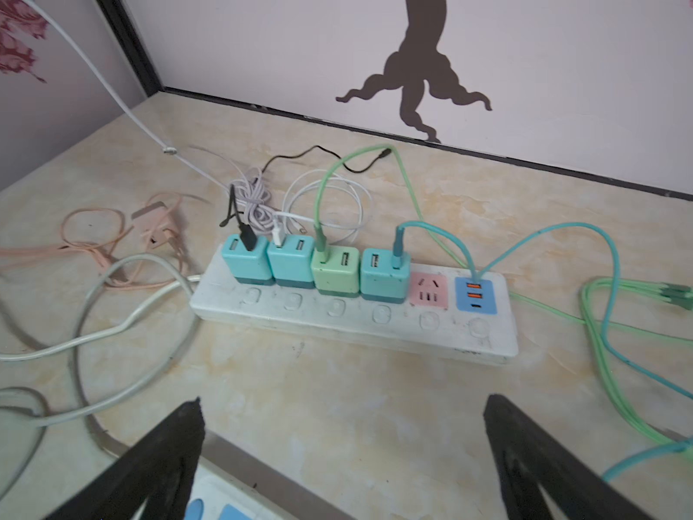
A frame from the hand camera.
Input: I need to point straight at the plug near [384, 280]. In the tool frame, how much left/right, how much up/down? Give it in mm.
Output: Right by 38mm, down by 45mm
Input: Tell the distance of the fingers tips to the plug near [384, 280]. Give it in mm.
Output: 155mm
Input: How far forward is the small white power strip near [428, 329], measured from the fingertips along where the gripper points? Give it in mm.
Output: 134mm
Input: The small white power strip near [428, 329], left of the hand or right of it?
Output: Right
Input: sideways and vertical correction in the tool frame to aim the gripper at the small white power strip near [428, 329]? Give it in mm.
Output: Right by 77mm, down by 87mm
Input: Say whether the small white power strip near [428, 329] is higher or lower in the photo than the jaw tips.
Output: Higher
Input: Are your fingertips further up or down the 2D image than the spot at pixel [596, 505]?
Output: Up
